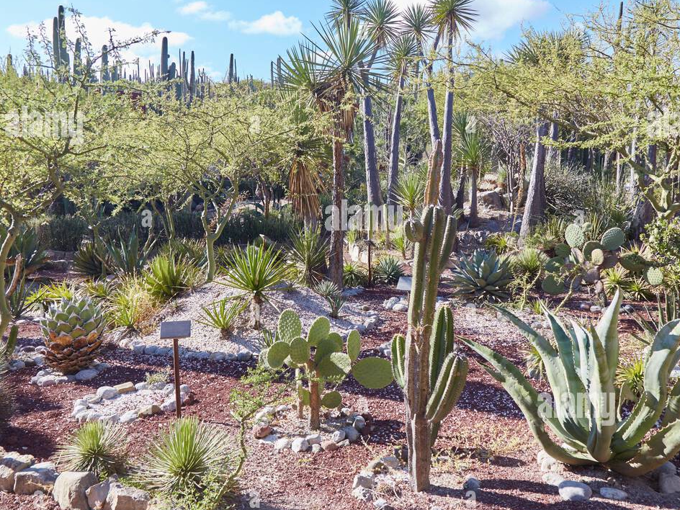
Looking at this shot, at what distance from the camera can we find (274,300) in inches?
309

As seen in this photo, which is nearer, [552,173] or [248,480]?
[248,480]

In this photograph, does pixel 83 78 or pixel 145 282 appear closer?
pixel 83 78

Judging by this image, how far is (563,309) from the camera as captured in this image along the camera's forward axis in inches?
330

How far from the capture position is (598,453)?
3.43 meters

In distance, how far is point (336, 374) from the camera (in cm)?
433

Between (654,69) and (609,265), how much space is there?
3.37m

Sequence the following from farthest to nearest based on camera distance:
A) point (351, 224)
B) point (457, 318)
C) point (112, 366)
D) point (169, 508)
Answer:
point (351, 224)
point (457, 318)
point (112, 366)
point (169, 508)

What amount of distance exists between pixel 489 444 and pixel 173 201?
49.0 feet

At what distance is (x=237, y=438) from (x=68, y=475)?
1.17m

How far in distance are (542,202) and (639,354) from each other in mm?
9152

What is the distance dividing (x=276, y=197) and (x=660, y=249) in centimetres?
1806

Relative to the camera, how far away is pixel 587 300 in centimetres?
884

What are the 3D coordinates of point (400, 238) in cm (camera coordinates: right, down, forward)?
(134, -36, 1255)

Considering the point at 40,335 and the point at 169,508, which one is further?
the point at 40,335

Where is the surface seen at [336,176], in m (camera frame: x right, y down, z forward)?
(-0.05, -1.25, 9.06)

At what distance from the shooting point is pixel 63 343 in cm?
611

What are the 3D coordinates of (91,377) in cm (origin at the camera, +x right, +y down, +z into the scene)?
(-260, 129, 606)

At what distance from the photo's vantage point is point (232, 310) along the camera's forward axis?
7117mm

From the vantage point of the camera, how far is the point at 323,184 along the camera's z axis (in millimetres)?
12410

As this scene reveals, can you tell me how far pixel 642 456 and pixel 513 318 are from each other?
1.12 m

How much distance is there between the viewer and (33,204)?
5.33m

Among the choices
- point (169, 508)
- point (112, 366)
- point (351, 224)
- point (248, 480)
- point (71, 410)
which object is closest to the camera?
point (169, 508)
